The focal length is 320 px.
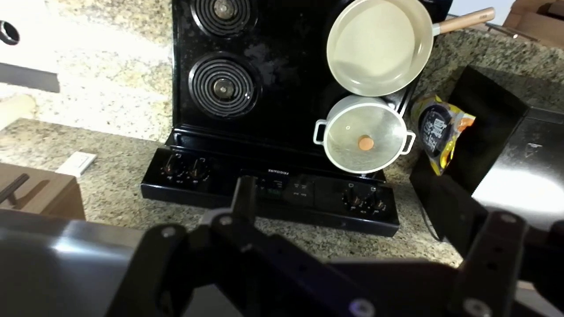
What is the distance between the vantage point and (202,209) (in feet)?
3.104

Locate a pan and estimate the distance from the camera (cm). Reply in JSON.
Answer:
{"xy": [374, 44], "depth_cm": 91.3}

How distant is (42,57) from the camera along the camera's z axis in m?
1.149

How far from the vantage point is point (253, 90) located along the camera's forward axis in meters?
1.015

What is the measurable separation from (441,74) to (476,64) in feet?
0.342

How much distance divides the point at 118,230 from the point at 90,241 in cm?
2.6

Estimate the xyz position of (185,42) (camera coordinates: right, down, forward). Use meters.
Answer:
(-0.287, -0.339, 0.940)

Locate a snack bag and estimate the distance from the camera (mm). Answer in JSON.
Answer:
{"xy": [436, 128], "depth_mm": 925}

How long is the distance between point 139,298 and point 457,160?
1.044 metres

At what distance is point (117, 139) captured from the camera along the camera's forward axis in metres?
1.143

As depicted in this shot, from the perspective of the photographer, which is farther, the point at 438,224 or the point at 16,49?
the point at 16,49

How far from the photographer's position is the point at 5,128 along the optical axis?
1056mm

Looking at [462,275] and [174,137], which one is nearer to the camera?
[462,275]

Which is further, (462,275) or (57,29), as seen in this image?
(57,29)

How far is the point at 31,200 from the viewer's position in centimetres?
50.2

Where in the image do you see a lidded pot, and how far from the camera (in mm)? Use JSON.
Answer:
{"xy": [365, 136], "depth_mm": 957}

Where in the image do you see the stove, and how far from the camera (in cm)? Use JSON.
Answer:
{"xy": [282, 79], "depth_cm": 99.7}

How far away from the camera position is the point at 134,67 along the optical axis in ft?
3.404

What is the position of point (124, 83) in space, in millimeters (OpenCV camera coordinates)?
(-526, -250, 1068)

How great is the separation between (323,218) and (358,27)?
0.548 metres

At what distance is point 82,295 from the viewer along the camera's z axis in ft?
1.028
